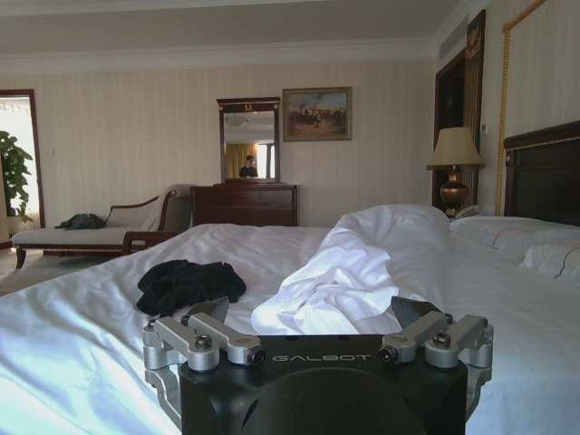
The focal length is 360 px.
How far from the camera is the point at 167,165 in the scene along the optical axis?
4.298m

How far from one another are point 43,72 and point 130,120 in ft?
3.974

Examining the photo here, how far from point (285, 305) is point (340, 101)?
12.471 feet

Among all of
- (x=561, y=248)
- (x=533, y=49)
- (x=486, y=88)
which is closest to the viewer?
(x=561, y=248)

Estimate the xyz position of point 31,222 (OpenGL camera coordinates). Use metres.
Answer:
(-3.638, -0.001, -4.949)

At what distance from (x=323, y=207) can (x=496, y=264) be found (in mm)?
2887

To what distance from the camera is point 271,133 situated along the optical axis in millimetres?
4147

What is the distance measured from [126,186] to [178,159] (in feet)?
2.413

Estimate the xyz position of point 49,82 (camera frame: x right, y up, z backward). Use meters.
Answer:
(-2.933, 1.691, -4.286)

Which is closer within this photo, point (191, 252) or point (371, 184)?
point (191, 252)

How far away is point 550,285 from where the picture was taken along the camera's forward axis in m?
1.101

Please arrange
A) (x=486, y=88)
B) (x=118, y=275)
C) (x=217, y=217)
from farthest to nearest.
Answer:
(x=217, y=217), (x=486, y=88), (x=118, y=275)

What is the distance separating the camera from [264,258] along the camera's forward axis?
1.361 meters

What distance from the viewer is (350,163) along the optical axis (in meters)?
4.155

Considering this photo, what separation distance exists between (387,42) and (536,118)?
233.8 cm

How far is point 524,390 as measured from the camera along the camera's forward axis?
0.667 meters

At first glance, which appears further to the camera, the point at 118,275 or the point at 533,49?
the point at 533,49

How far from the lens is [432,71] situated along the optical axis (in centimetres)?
398.6

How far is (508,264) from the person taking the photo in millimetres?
1390

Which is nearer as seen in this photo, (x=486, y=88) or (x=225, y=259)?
(x=225, y=259)

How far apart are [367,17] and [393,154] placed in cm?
144.8

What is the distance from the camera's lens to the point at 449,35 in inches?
138.31

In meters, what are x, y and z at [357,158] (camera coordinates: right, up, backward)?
(0.765, 0.745, -4.143)
